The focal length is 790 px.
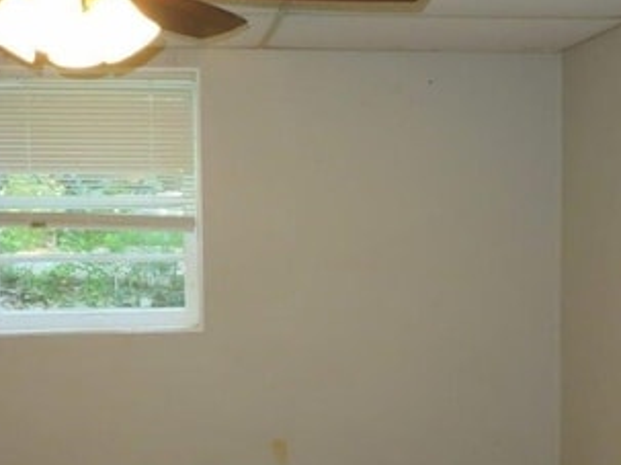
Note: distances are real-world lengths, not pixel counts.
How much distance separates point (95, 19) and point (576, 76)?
7.02 ft

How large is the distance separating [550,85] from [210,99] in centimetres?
132

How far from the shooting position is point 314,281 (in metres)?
3.00

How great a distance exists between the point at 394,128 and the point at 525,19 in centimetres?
63

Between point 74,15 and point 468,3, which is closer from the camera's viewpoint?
point 74,15

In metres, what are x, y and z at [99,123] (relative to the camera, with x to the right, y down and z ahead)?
(-0.79, -0.40, 2.96)

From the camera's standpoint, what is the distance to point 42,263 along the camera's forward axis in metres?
2.98

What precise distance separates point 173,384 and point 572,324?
1546 mm

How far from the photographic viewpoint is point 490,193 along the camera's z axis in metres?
3.10

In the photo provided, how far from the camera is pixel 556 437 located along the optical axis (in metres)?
3.13

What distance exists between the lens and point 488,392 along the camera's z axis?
10.1 feet

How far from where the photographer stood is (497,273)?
10.2 feet

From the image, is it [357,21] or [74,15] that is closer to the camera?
[74,15]

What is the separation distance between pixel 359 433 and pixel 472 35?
1522mm

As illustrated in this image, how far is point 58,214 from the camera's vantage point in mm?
2944

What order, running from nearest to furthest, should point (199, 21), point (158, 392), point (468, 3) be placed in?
point (199, 21), point (468, 3), point (158, 392)

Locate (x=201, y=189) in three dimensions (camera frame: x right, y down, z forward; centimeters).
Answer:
(-40, -16, 294)

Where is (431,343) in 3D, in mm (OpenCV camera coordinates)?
(471, 434, 3058)

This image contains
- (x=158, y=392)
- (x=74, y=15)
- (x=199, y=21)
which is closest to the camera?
(x=74, y=15)

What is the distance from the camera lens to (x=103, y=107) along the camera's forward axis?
2.96 meters

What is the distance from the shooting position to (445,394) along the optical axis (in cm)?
306

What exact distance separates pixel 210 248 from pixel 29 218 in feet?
2.23

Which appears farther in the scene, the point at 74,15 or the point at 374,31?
the point at 374,31
